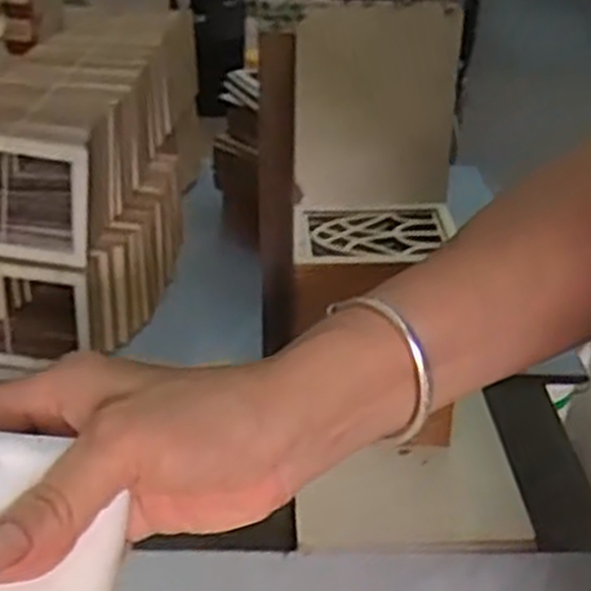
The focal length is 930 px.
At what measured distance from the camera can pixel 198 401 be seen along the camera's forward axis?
0.300 meters

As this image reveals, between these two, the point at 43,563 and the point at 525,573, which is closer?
the point at 43,563

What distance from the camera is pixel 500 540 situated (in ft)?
1.481

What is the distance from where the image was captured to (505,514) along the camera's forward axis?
464 millimetres

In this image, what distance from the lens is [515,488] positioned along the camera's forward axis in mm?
473

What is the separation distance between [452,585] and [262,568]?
0.090 meters

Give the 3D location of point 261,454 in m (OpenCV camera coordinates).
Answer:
(-0.011, 0.053, 0.308)

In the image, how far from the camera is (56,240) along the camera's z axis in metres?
0.566

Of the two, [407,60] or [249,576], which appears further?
[407,60]

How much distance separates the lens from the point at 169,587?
414 millimetres

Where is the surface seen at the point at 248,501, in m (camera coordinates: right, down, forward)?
(-0.016, 0.072, 0.320)

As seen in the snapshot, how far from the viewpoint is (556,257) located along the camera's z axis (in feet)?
1.161

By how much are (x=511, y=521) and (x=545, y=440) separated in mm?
86

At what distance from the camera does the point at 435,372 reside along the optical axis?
34.8 cm

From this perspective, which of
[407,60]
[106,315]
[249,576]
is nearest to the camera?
[249,576]

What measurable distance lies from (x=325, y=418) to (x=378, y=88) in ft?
0.735

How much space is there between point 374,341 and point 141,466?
9.8 cm

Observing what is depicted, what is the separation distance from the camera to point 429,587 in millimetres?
427

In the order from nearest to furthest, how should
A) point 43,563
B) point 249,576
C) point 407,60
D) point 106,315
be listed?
point 43,563 → point 249,576 → point 407,60 → point 106,315

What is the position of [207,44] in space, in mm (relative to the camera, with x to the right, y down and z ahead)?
(-94, -269, 1025)

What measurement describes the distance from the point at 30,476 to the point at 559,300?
20.5 centimetres

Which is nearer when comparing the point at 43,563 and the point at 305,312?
the point at 43,563

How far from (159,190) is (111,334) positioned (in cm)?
12.3
